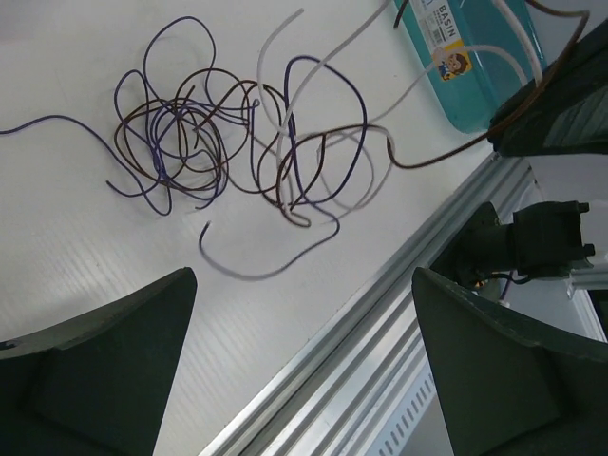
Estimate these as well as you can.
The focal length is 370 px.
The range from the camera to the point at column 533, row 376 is 6.8 centimeters.
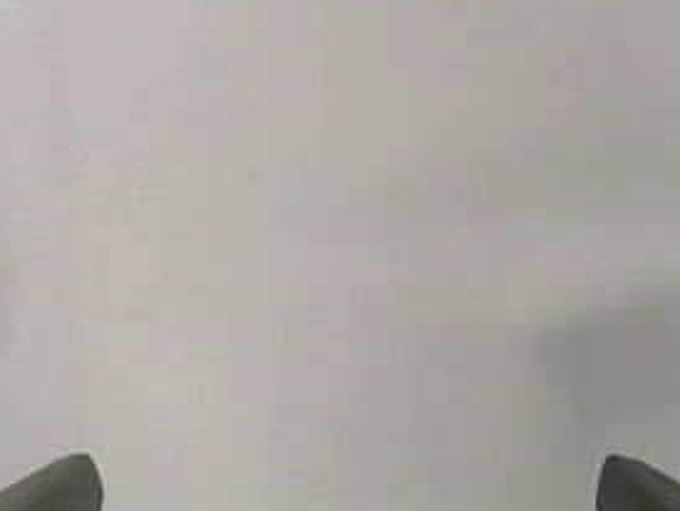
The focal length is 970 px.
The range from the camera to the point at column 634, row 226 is 32.7 centimeters.
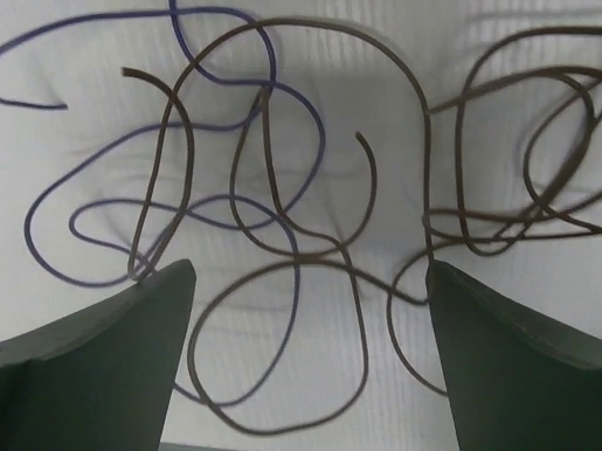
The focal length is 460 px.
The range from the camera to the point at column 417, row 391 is 20.0 centimeters.
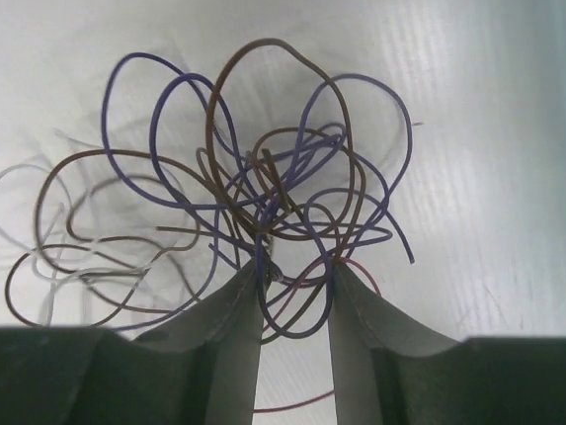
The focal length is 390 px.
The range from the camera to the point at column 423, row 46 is 15.9 centimeters.
